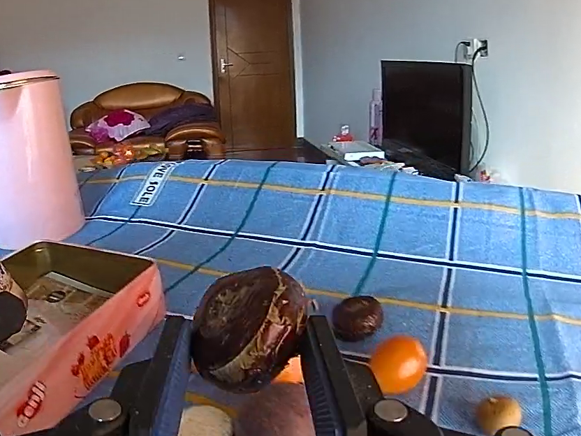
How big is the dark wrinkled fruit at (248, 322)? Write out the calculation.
Physical span ~ 3.6 cm
Endpoints: (230, 391), (264, 266)
Span in pixels = sqrt((264 - 230)**2 + (391 - 266)**2) = 130 px
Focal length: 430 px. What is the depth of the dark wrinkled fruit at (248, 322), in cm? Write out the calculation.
Distance from the camera = focal length * physical span / span in pixels = 430 * 3.6 / 130 = 11.9 cm
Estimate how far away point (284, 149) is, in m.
4.619
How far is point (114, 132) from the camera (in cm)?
343.0
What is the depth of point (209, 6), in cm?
407.6
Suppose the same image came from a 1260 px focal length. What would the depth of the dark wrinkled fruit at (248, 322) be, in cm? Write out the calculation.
Distance from the camera = focal length * physical span / span in pixels = 1260 * 3.6 / 130 = 34.9 cm
